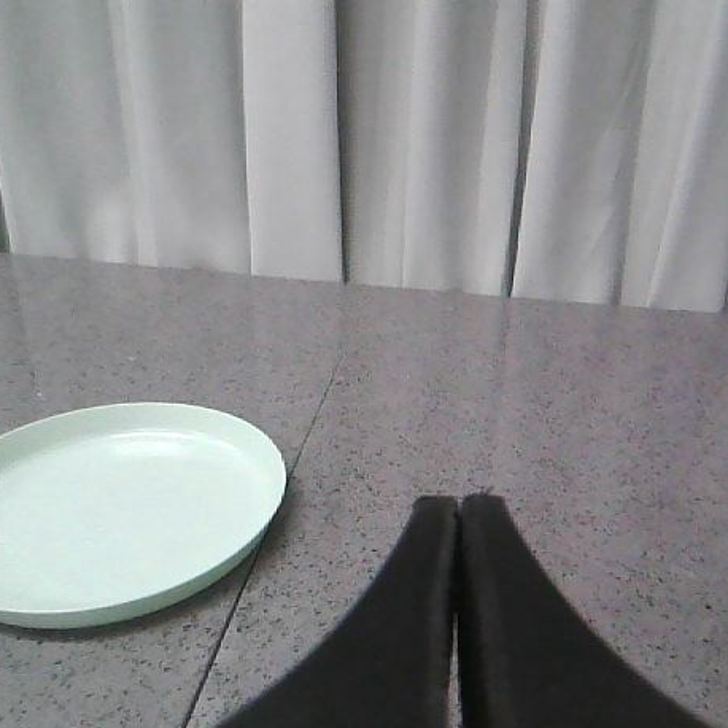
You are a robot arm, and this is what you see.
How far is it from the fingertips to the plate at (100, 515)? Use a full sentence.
The plate at (100, 515) is located 370 mm from the end effector's fingertips.

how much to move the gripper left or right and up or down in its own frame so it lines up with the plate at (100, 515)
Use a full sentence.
The in-plane displacement from the gripper axis to the plate at (100, 515) amounts to 193 mm to the left and 166 mm down.

